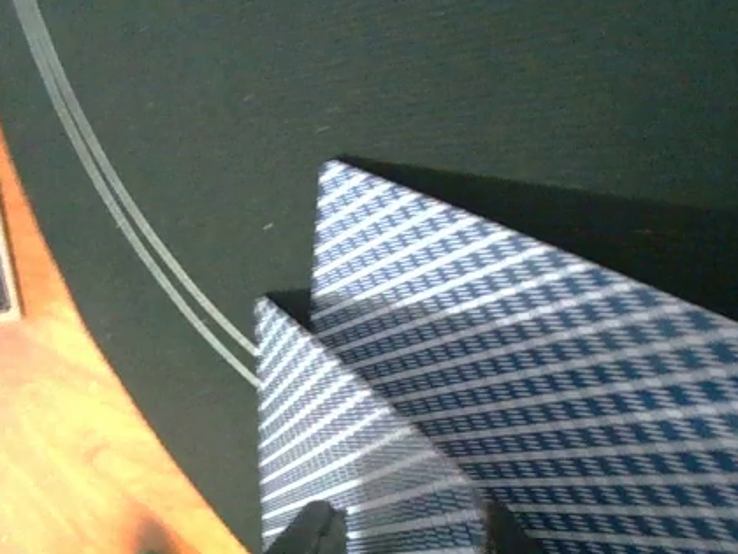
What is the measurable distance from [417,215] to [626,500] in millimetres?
49

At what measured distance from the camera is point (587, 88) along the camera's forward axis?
0.275 ft

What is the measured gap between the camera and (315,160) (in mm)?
122

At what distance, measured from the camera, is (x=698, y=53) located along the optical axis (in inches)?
2.90

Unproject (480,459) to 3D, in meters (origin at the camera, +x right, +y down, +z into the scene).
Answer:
(0.015, 0.025, 0.093)

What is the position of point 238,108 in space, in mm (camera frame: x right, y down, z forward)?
(-25, -33, 136)

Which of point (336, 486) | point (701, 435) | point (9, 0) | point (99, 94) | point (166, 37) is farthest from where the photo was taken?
point (9, 0)

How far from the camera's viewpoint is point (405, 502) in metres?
0.101

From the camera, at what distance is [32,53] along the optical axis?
0.205 meters

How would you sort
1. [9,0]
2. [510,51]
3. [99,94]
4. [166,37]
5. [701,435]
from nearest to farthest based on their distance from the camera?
[701,435] < [510,51] < [166,37] < [99,94] < [9,0]

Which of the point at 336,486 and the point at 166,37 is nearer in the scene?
the point at 336,486

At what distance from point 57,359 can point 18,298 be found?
33 millimetres

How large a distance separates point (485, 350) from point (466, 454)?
0.61 inches

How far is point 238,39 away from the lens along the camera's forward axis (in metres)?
0.133

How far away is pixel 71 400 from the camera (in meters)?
0.235

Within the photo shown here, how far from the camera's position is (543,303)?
8.4 cm

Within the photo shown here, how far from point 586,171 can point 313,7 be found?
0.057 metres

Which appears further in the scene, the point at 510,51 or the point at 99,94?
the point at 99,94

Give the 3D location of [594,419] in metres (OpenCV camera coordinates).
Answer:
(0.026, 0.016, 0.078)

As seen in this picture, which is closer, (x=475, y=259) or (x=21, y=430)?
(x=475, y=259)

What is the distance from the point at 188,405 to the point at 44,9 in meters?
0.116

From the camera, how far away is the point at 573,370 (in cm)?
8.0
